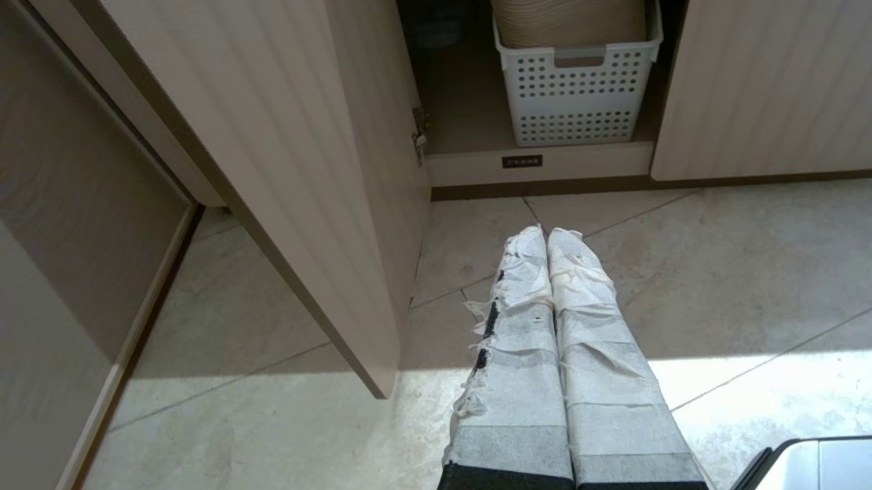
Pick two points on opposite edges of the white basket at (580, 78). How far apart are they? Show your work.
Actual span ≈ 23.0 cm
Opposite edges: (507, 89), (649, 68)
Span in the image = √((649 - 507)² + (89 - 68)²) = 144 px
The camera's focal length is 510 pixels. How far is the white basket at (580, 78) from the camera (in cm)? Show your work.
Depth = focal length · actual span / span in the image = 510 · 23.0 / 144 = 81.5 cm
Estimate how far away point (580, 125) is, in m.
0.903
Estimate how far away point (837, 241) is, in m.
0.864
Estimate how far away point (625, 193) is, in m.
0.966
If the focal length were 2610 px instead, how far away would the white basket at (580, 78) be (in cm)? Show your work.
Depth = focal length · actual span / span in the image = 2610 · 23.0 / 144 = 416.9 cm
